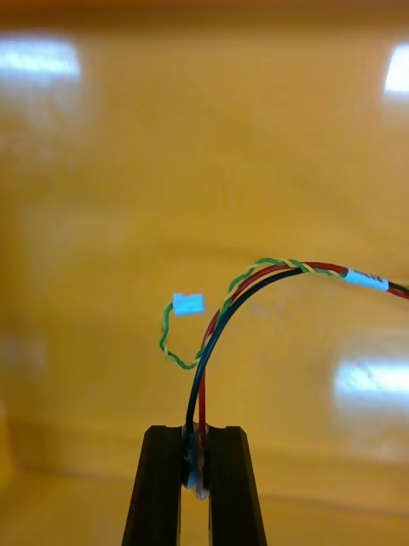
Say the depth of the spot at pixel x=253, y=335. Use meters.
0.173 m
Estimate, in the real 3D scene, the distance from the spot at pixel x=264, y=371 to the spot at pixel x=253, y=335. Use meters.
0.023 m
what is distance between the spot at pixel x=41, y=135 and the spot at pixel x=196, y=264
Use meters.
0.090 m
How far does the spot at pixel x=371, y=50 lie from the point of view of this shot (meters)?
0.122 m
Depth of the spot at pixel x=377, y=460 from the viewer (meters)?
0.195 m
